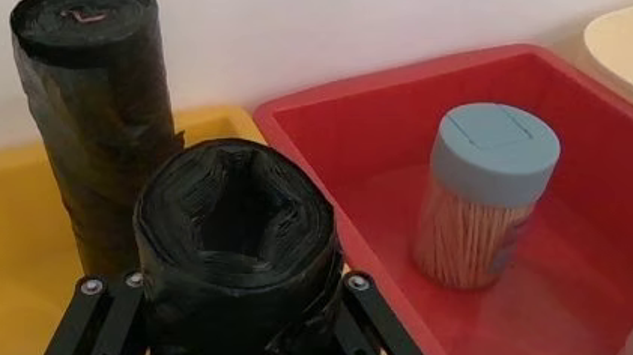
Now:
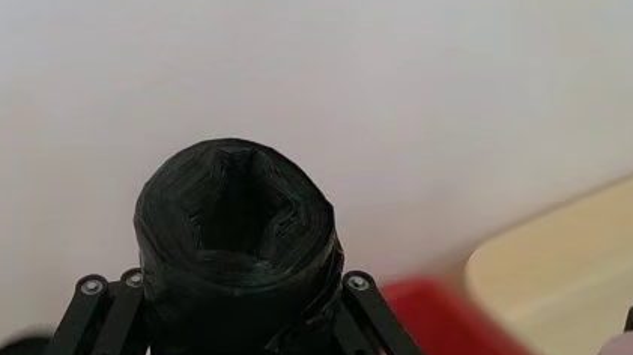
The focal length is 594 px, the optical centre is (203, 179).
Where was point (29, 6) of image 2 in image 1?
out of view
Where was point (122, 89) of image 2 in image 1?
out of view
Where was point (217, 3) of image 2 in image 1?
out of view
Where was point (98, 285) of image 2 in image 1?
on the gripper
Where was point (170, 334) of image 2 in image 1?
on the gripper
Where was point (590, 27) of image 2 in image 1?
out of view
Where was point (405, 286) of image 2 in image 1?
[504, 51]
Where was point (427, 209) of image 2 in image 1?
out of view
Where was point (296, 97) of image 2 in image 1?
out of view
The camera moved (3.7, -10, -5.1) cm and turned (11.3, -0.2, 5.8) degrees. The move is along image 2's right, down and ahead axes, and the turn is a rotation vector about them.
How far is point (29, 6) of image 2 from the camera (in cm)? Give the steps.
Same point in image 1: out of view, so can't triangulate
Depth by eye ≈ 24.6 cm
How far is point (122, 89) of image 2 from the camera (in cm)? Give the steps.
Same point in image 1: out of view, so can't triangulate
Depth by eye ≈ 27.6 cm
